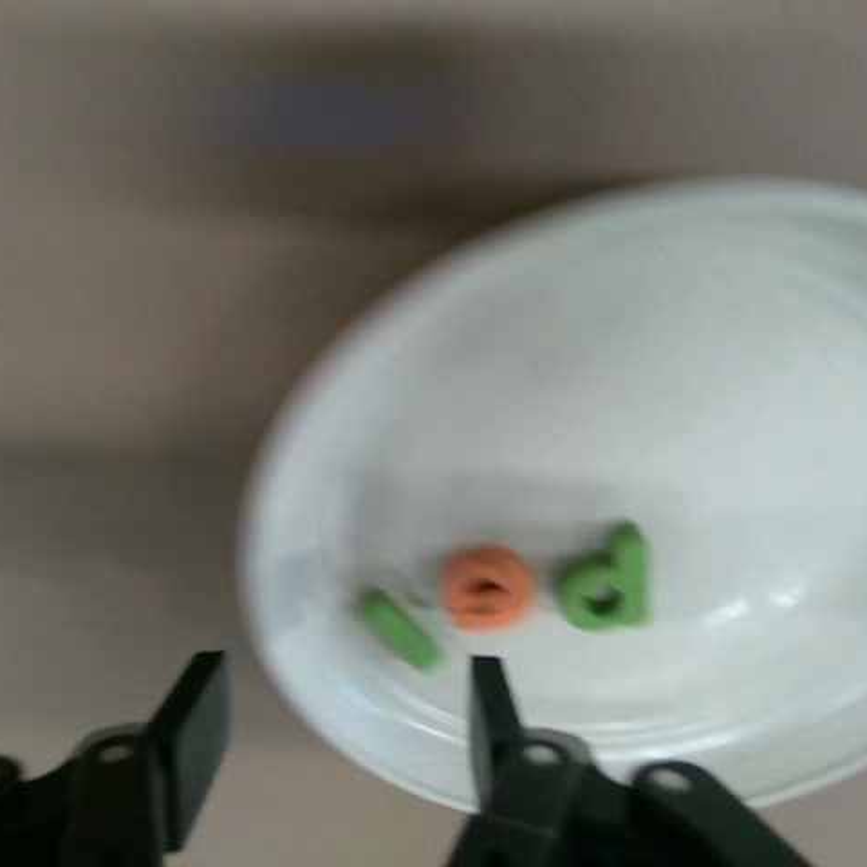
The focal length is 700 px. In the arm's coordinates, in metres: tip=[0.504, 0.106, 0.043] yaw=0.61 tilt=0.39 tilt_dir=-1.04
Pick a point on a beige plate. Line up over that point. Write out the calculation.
Beige plate: at (757, 362)
Where the gripper would land: (362, 585)
Offset right in the picture ≈ 0.094 m
Offset up in the picture ≈ 0.068 m
Picture right, in the arm's axes = (cos(yaw), sin(yaw)) = (cos(0.61), sin(0.61)) = (0.820, 0.573)
Picture up, in the arm's axes = (-sin(yaw), cos(yaw)) = (-0.573, 0.820)
Move = offset right × picture right + offset up × picture up = 0.094 × (0.820, 0.573) + 0.068 × (-0.573, 0.820) = (0.038, 0.110) m
New position = tip + move = (0.504, 0.106) + (0.038, 0.110) = (0.542, 0.216) m
Distance to move = √(0.038² + 0.110²) = 0.116 m
Already lined up (within 0.02 m)? 0.116 ≥ 0.02, so no
